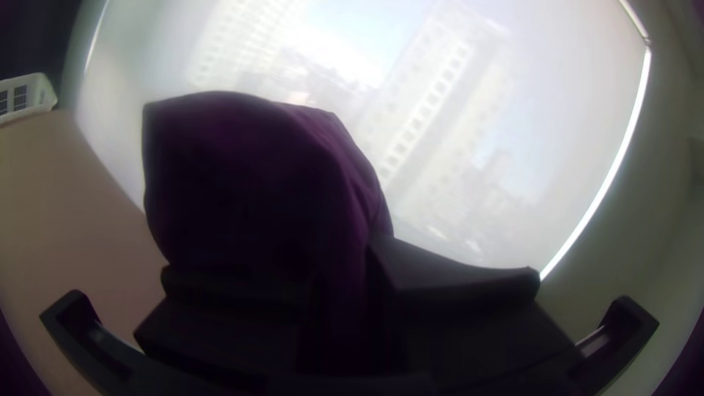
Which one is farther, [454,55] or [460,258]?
[460,258]

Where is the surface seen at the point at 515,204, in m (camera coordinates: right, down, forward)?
(0.383, 0.085, 0.503)

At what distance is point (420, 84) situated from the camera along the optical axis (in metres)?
0.48

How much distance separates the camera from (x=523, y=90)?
0.44 meters

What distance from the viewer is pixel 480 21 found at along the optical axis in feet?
1.39

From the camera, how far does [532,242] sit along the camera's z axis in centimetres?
51.5

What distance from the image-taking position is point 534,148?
465 millimetres

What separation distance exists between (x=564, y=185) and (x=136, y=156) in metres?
1.15

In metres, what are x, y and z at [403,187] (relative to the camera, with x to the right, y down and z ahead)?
(0.111, 0.042, 0.541)

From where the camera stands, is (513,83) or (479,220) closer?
(513,83)

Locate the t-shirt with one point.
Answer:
(256, 177)

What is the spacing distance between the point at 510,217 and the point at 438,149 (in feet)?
0.83

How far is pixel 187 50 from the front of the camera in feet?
1.79

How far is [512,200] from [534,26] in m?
0.42

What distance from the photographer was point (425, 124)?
50.0cm

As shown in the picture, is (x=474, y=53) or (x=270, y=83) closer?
(x=474, y=53)

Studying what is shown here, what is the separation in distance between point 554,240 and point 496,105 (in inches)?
16.29

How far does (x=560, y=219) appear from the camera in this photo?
19.14 inches
